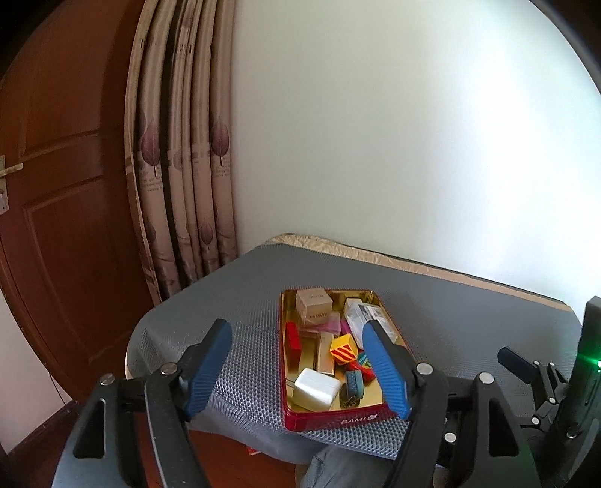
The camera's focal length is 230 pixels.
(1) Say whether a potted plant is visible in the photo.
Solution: No, none is visible.
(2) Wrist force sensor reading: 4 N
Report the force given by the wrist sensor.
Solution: The wrist sensor reads 4 N.
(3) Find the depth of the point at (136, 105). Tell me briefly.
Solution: It's roughly 19.0 inches from the lens.
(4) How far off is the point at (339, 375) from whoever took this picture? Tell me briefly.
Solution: Estimated at 12.0 inches.
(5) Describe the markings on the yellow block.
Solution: Red diagonal stripes.
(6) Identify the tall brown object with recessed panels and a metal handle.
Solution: It is a door.
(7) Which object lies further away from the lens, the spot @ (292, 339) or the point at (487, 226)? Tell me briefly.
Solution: The point at (487, 226) is further.
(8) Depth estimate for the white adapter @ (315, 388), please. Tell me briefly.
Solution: Close to 9.2 inches.
